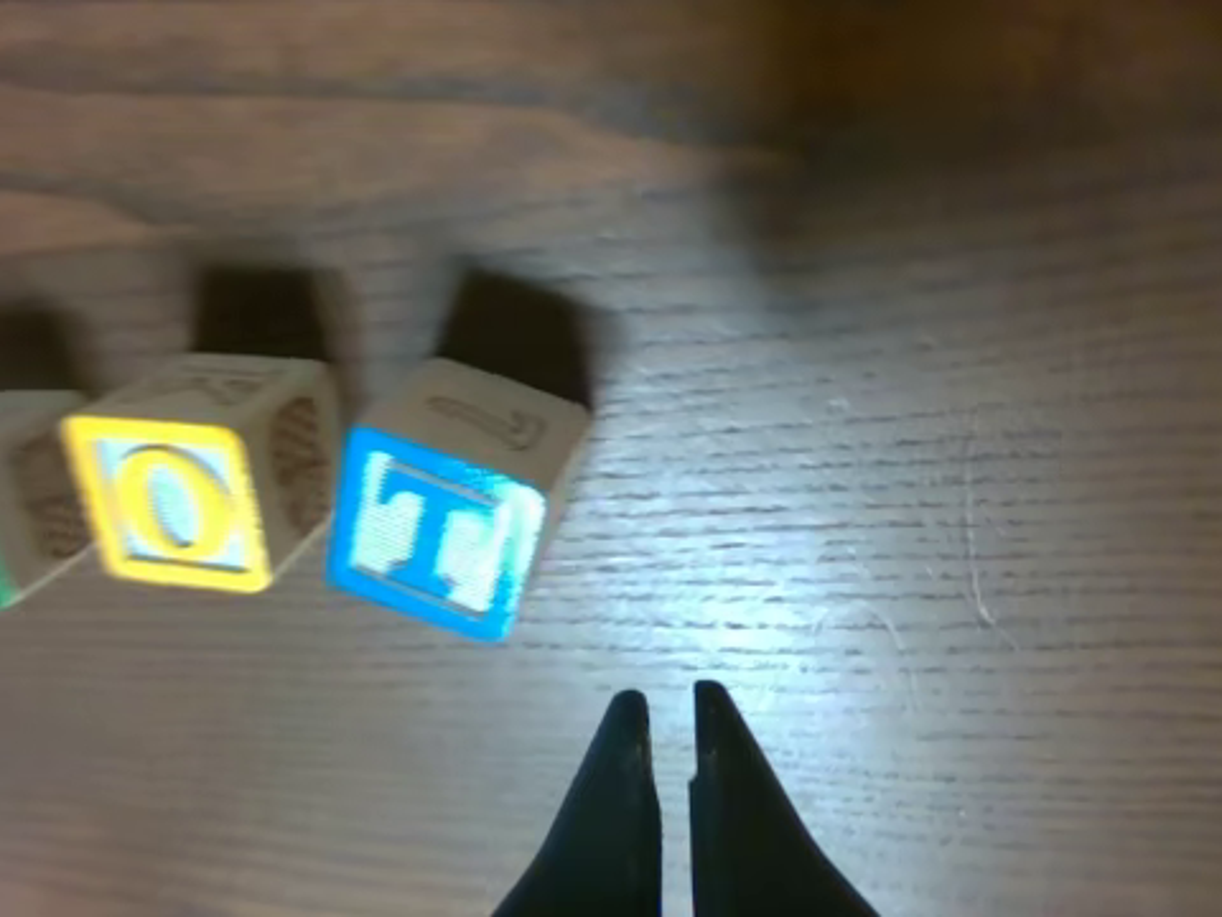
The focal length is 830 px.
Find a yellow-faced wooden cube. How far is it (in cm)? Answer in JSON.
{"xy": [202, 449], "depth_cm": 12.5}
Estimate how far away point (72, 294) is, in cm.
15.1
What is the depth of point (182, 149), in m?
0.14
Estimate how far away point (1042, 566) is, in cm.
14.2
